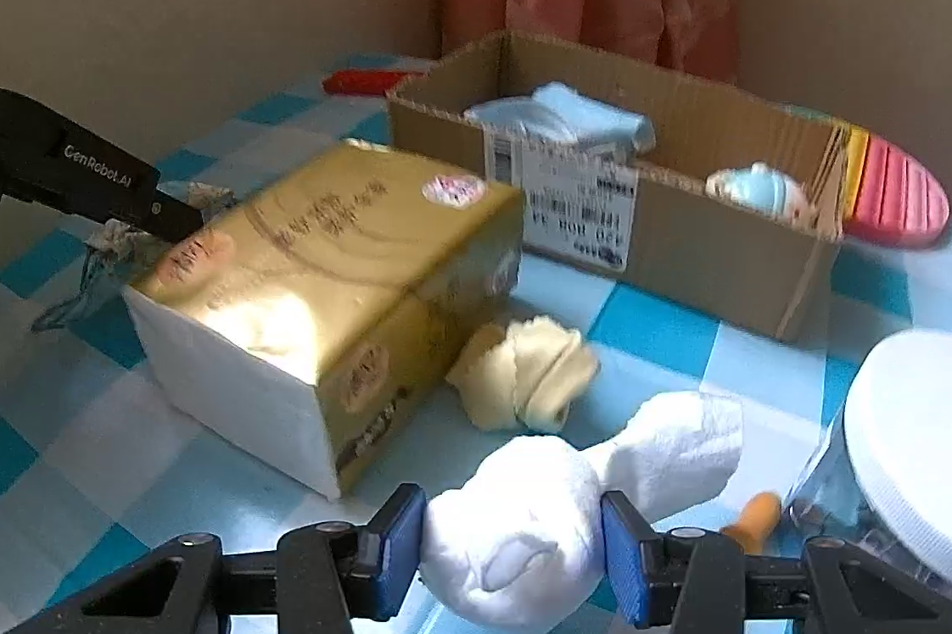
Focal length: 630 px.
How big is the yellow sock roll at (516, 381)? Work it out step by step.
Physical size ≈ 4.8 cm
Endpoints: (487, 430), (554, 320)
Size in the image = √((554 - 487)² + (430 - 320)²) = 129 px
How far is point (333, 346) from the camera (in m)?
0.177
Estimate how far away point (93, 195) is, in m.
0.171
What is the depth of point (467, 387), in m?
0.231
